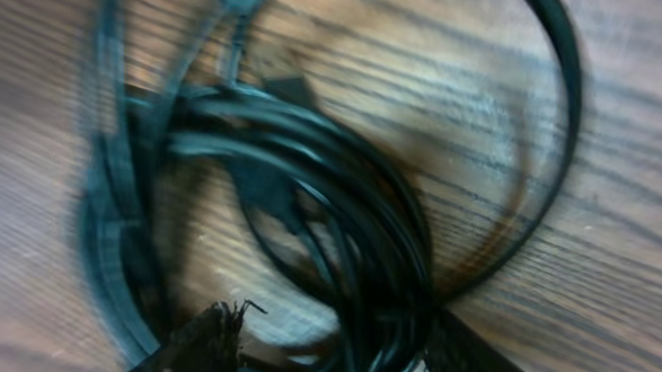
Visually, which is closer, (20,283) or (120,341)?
(120,341)

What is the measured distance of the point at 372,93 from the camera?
0.110m

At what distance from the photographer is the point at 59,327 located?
0.479 ft

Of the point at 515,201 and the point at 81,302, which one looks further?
the point at 81,302

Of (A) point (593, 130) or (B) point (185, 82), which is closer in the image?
(A) point (593, 130)

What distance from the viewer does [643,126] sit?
0.092 m

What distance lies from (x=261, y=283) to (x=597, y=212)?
3.99 inches

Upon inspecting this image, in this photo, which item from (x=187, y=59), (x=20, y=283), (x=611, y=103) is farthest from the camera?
(x=20, y=283)

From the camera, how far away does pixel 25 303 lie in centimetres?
15.0

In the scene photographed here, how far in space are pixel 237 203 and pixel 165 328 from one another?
0.050 meters

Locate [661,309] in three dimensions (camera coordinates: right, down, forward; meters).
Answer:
(0.086, 0.032, 0.093)

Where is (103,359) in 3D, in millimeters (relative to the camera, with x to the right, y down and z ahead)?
(-88, 67, 141)

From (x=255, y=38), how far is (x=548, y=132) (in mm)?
92

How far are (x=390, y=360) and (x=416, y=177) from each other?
0.179 feet

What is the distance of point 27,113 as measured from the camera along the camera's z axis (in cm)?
14.5

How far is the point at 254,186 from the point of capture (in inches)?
4.70

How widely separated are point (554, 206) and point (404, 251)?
4.3cm

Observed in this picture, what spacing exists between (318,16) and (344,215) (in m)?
0.062

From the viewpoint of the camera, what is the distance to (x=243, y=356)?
0.411 feet

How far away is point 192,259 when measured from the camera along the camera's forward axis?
5.07 inches

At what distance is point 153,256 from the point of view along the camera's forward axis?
0.424ft

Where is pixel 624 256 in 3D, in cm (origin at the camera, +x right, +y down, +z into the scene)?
(7.8, 1.9, 9.5)

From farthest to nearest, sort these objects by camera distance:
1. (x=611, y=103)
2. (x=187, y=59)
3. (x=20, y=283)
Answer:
(x=20, y=283)
(x=187, y=59)
(x=611, y=103)
